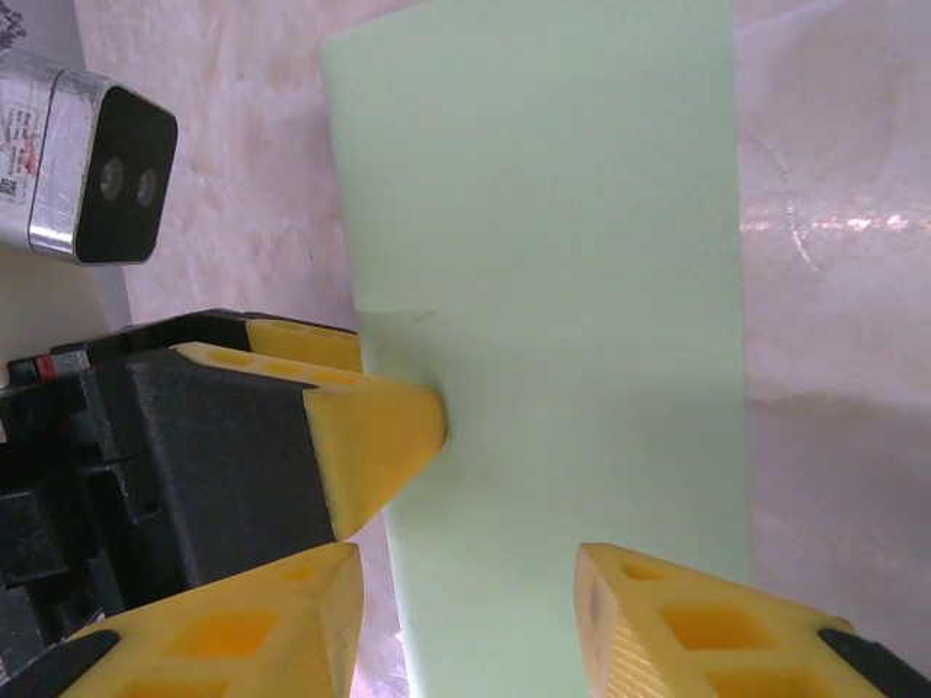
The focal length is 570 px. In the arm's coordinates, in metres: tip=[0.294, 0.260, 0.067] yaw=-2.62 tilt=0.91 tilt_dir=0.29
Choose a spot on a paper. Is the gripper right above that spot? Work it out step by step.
Paper: pixel (534, 151)
Where the gripper would land: (663, 471)
Error right in the picture ≈ -0.037 m
Error up in the picture ≈ 0.070 m
Picture right, in the arm's axes = (cos(yaw), sin(yaw)) = (cos(-2.62), sin(-2.62)) = (-0.867, -0.498)
Picture up, in the arm's axes = (-sin(yaw), cos(yaw)) = (0.498, -0.867)
Move = error right × picture right + error up × picture up = -0.037 × (-0.867, -0.498) + 0.070 × (0.498, -0.867) = (0.067, -0.042) m
Goal = tip + move = (0.294, 0.260) + (0.067, -0.042) = (0.361, 0.218) m
Length of the move = √(0.067² + (-0.042)²) = 0.079 m
Lined up (within 0.02 m)? 0.079 ≥ 0.02, so no
